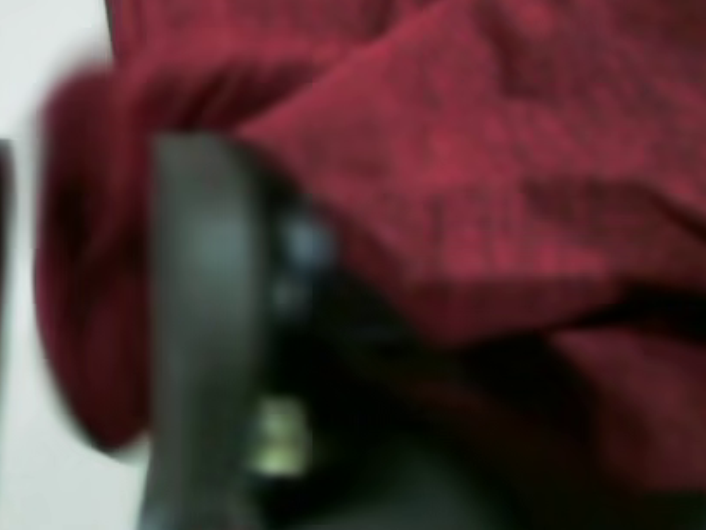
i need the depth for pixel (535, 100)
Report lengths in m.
0.161
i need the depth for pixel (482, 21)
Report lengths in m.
0.168
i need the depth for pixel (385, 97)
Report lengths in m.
0.169
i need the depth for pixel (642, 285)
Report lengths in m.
0.148
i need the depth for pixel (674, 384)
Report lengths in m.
0.138
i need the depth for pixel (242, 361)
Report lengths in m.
0.088
